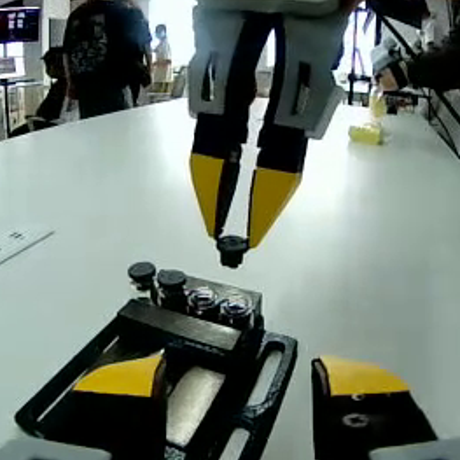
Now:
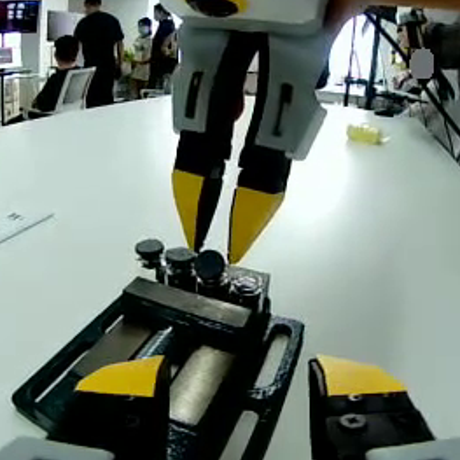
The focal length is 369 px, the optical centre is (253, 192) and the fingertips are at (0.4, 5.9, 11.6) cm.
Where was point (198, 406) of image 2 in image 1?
[189, 426]
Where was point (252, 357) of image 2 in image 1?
[243, 378]
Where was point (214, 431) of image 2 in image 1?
[204, 450]
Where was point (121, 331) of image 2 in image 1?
[117, 353]
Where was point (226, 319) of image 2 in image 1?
[216, 341]
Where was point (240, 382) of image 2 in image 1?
[231, 402]
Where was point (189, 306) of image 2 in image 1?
[181, 329]
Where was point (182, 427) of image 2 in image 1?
[173, 447]
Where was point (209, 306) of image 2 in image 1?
[199, 329]
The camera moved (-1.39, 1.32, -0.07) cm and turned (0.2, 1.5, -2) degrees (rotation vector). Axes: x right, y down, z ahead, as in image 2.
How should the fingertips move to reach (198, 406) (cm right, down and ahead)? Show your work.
Same point in image 1: (189, 426)
Lens distortion: too large to triangulate
Estimated depth ≈ 15.6 cm
Right of the camera ≈ -2.6 cm
Down from the camera ≈ 10.4 cm
Offset = (right, down, depth) − fingertips = (-2.6, 10.4, 15.6) − (0.4, 5.9, 11.6) = (-3.0, 4.5, 4.0) cm
Between the fingers? no
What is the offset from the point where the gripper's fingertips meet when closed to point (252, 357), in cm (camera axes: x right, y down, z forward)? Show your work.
Same point in image 1: (243, 378)
Lens distortion: noticeable, but triangulation still works here
With the camera's turn undone = (243, 378) rotated by (-0.2, -1.5, 2) degrees = (227, 379)
Parallax in x = 227 − 252 = -25 px
Pixels from centre = 227 − 253 = -26 px
Depth = (focal length × move right − pixels from centre × move ahead) / parallax = (369 × (-1.39) − (-26) × (-0.07)) / (-25) = (-512.91 − 1.82) / (-25) = -514.73 / (-25) = 20.6 cm
Right of the camera ≈ 0.0 cm
Down from the camera ≈ 9.9 cm
Offset = (right, down, depth) − fingertips = (0.0, 9.9, 20.6) − (0.4, 5.9, 11.6) = (-0.4, 4.0, 9.0) cm
Between the fingers? no
